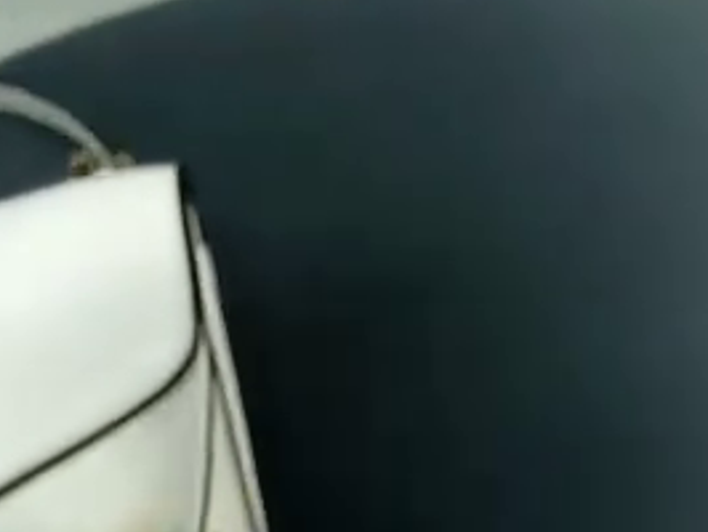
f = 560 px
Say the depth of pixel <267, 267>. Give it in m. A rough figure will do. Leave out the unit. 0.19
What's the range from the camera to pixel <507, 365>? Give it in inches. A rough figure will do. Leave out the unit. 8
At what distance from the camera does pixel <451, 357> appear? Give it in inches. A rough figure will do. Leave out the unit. 8
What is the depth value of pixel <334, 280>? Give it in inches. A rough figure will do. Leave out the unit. 8
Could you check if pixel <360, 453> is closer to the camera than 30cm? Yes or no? Yes.
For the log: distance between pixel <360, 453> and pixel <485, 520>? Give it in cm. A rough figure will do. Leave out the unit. 5
